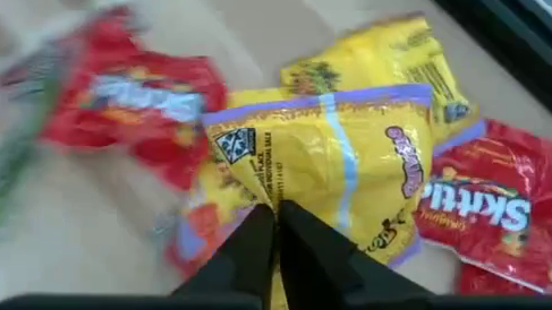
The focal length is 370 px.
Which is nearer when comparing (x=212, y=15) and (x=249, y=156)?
(x=249, y=156)

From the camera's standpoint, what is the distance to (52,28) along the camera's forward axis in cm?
20.4

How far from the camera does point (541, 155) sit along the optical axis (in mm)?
189

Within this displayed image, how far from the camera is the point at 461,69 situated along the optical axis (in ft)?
0.676

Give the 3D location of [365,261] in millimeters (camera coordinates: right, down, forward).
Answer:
(17, 20, 70)

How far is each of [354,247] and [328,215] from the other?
36 mm

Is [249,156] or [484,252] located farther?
[484,252]

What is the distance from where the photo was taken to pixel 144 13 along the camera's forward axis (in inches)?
8.18

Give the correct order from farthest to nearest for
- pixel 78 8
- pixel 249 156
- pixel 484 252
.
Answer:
1. pixel 78 8
2. pixel 484 252
3. pixel 249 156

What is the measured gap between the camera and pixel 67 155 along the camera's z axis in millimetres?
190

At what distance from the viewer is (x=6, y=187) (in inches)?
7.30

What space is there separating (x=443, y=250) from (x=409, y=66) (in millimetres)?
92

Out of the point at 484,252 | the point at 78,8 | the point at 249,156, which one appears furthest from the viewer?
the point at 78,8

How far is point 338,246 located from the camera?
7.7 centimetres

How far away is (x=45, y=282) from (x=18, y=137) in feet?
0.265

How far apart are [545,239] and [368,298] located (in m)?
0.163

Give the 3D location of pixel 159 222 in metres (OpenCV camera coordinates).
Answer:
(-0.061, 0.035, 0.186)

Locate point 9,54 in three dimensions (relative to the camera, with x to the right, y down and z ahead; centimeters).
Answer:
(-15.5, -5.9, 19.9)

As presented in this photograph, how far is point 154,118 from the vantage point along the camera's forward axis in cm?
17.0

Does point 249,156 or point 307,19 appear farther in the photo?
point 307,19

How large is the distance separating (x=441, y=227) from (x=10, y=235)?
0.218 meters

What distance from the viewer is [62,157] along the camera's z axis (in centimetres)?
19.0

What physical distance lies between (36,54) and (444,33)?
0.230 meters
